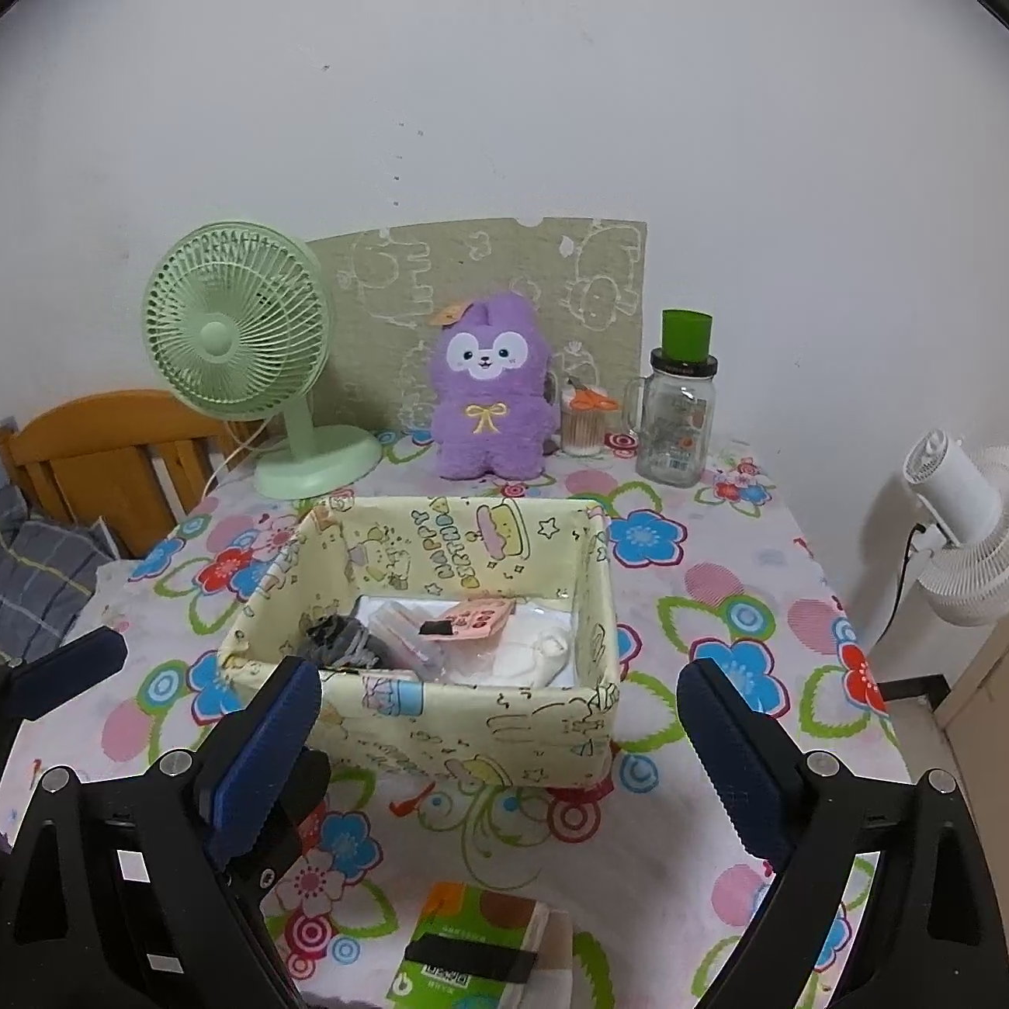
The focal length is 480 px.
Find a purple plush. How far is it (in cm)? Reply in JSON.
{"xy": [494, 418], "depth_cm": 50.2}
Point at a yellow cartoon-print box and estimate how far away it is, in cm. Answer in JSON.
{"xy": [417, 548], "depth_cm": 33.4}
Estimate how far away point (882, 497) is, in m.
0.614
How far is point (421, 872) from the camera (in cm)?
20.6
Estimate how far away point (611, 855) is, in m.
0.209
